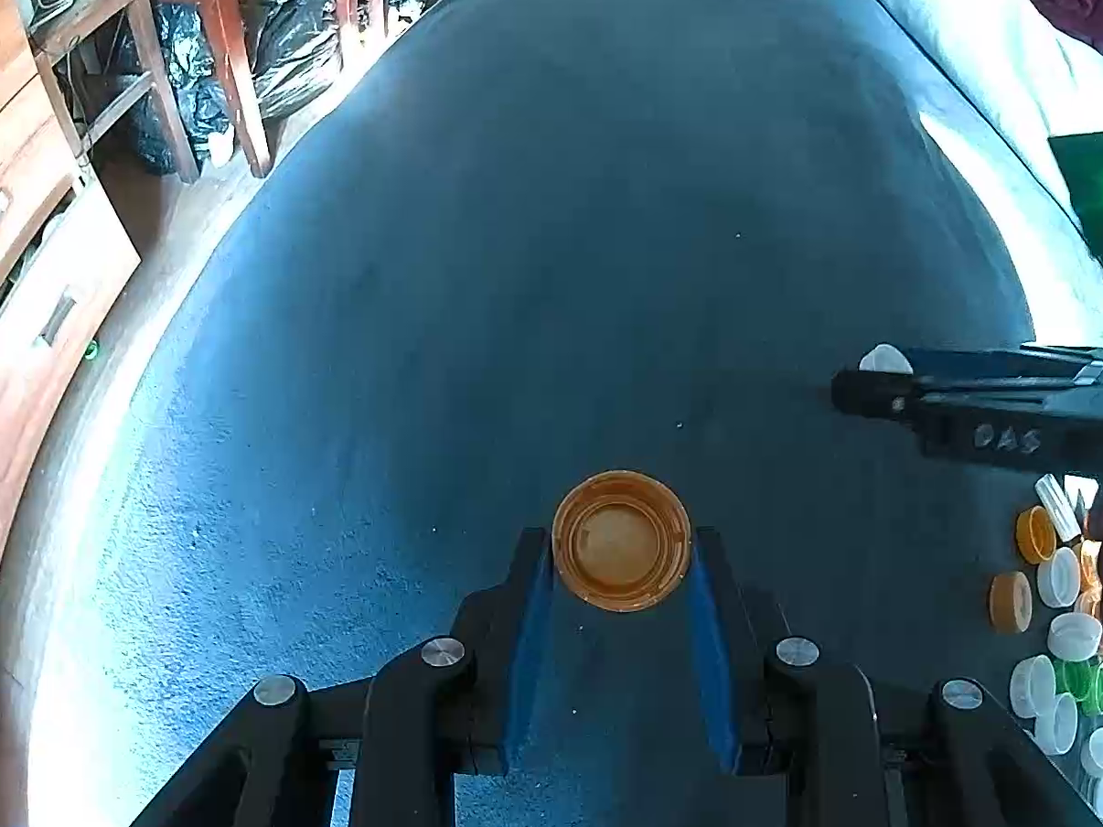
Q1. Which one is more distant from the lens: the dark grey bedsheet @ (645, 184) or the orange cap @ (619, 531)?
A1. The dark grey bedsheet.

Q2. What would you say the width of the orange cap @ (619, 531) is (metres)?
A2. 0.029 m

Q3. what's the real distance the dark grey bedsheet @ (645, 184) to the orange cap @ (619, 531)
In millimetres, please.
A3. They're about 181 mm apart.

